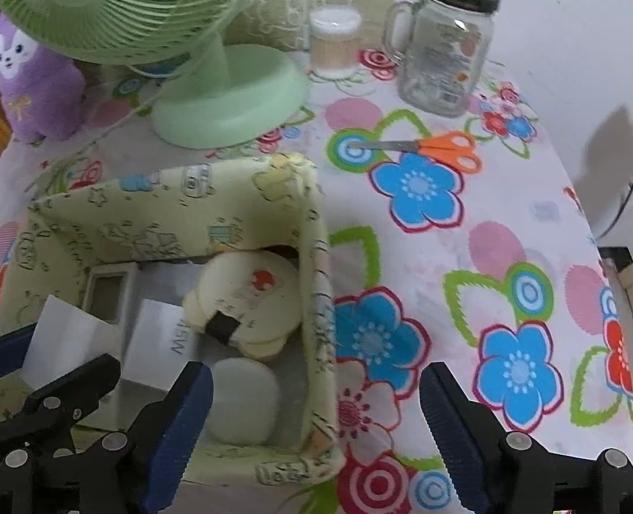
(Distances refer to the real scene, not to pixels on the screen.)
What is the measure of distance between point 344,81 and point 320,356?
0.336m

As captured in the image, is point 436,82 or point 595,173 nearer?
point 436,82

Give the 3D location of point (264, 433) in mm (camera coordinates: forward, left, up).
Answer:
(189, 30, -101)

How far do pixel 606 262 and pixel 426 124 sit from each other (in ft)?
4.103

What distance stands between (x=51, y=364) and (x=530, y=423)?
29.7 cm

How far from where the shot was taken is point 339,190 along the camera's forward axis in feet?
0.993

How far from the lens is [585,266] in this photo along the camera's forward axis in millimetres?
265

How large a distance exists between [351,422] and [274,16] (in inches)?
17.29

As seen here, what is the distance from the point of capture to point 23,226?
18.1cm

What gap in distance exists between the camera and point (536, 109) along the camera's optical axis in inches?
19.64

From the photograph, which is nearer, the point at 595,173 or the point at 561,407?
the point at 561,407

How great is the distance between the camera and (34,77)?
28.4cm

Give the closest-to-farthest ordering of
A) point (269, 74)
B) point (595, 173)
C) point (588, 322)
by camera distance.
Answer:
point (588, 322), point (269, 74), point (595, 173)

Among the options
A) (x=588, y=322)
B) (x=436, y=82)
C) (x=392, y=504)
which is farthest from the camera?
(x=436, y=82)

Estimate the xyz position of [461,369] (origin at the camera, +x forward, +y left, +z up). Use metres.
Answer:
(0.230, -0.102, -0.078)

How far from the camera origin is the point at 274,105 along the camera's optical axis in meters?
0.337

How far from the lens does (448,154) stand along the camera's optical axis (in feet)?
1.049

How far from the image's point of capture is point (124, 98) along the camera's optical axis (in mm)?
386

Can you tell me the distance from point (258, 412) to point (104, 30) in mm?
264

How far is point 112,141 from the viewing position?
349 millimetres

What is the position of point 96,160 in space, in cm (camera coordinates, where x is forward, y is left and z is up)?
(33.7, 24.3, 10.9)

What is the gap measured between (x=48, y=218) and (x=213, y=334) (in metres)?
0.143

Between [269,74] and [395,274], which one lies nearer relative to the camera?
[395,274]
